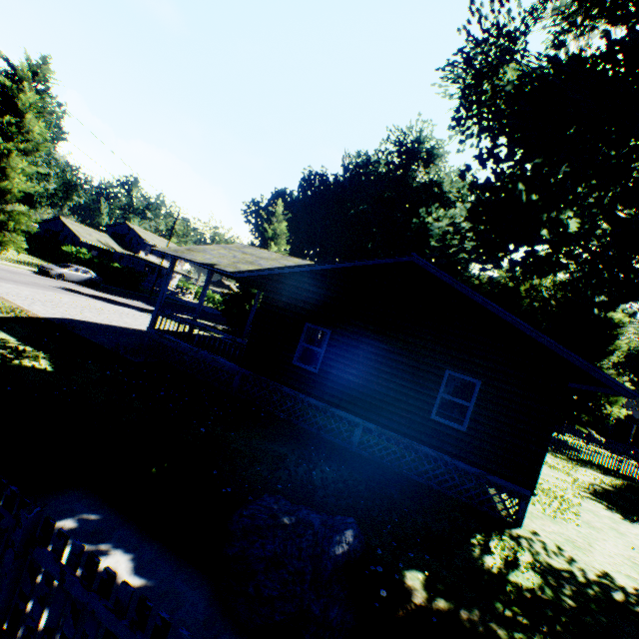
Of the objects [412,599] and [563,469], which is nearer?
[412,599]

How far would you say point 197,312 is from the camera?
54.0ft

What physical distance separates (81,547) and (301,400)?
29.8 feet

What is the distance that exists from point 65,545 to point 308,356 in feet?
52.2

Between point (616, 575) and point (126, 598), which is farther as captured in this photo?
point (616, 575)

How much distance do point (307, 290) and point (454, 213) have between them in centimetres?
3515

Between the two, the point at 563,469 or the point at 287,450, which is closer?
the point at 287,450

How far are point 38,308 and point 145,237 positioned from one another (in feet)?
153

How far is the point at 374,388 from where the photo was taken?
34.9 ft

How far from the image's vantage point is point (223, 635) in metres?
4.54

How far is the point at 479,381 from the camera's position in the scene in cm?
965

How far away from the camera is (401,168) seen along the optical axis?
5478cm

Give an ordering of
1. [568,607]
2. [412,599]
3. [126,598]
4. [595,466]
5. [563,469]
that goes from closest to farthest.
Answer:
1. [126,598]
2. [412,599]
3. [568,607]
4. [563,469]
5. [595,466]

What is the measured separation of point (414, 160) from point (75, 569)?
58.6m

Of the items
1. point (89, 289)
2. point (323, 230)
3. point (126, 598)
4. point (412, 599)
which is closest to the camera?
point (126, 598)

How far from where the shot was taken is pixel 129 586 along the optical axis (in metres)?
2.40

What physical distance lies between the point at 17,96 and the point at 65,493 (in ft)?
121

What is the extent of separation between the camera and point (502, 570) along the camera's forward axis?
6633 mm

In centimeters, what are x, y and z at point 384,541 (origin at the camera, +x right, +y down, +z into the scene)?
(129, 437, 628)

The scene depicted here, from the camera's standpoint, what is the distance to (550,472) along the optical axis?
1730 centimetres

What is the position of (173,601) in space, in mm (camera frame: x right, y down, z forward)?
(-2187, 4217, 4777)

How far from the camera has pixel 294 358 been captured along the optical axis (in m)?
11.7

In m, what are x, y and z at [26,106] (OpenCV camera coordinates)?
(-25.01, -18.19, 27.27)
